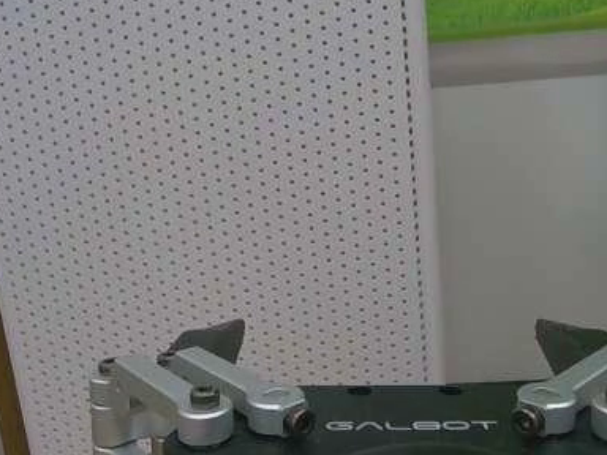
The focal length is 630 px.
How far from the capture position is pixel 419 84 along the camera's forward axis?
0.674m

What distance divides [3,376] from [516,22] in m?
1.026

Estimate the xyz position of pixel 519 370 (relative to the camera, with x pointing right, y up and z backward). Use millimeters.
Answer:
(460, -305, -1307)

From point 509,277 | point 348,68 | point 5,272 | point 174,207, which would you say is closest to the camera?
point 348,68

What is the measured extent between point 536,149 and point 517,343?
41.5 cm

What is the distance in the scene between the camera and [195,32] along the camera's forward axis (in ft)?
2.268

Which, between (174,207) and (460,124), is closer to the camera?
(174,207)

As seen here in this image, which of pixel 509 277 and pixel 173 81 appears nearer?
pixel 173 81

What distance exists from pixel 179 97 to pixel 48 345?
36.5cm

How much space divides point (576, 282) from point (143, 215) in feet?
2.948

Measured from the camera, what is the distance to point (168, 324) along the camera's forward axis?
79.3cm

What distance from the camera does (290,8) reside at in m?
0.670

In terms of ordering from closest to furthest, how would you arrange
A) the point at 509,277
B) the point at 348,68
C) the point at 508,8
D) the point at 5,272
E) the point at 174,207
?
the point at 348,68
the point at 174,207
the point at 5,272
the point at 508,8
the point at 509,277

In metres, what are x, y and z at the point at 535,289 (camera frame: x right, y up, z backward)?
(0.479, -0.130, -1.258)

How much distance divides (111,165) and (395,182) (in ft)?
1.093

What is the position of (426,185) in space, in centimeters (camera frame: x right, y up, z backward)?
(14.2, 4.8, -70.7)

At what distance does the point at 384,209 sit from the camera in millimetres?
716

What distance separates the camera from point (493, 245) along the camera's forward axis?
1.246 meters

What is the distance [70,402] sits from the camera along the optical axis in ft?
2.771

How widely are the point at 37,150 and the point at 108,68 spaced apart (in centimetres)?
13.4

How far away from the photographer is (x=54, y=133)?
74.7 cm

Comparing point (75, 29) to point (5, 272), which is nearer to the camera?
point (75, 29)

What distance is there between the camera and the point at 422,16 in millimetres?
662
